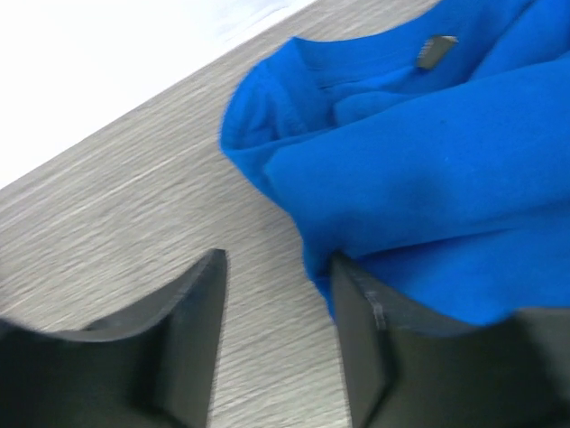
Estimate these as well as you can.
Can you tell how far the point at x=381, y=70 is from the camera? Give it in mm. Around 176 millimetres.
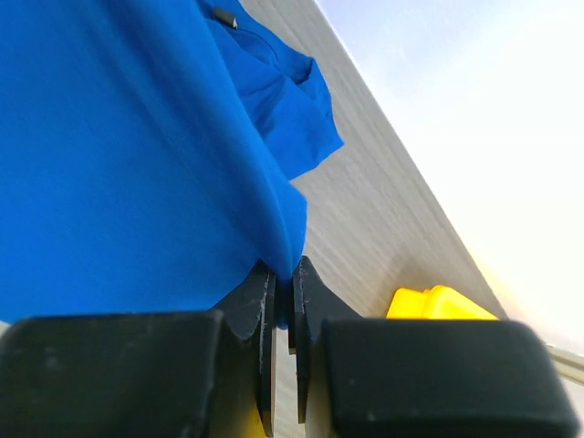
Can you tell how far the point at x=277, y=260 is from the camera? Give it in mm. Around 123 millimetres.
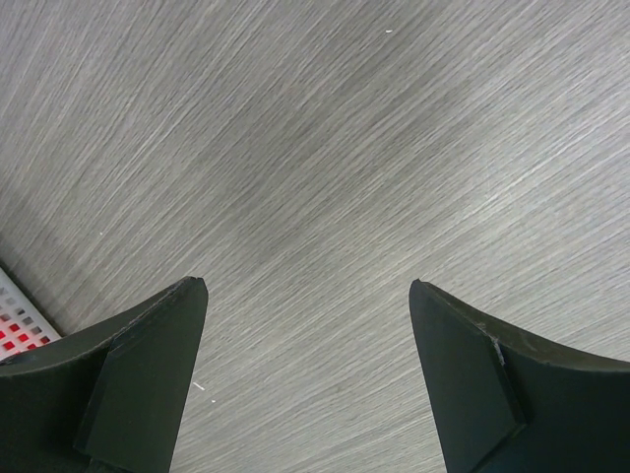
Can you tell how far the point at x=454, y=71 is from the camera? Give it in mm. Around 198 millimetres.
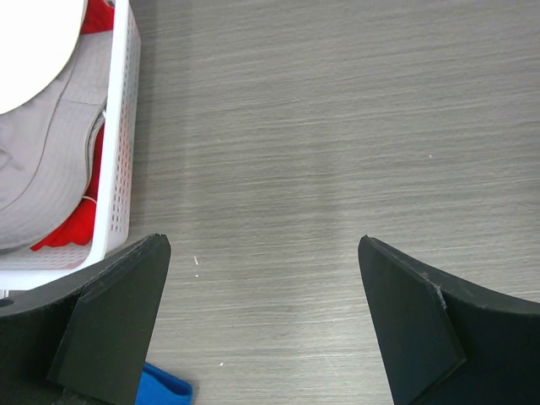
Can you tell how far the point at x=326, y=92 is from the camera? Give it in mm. Around 400 millimetres.
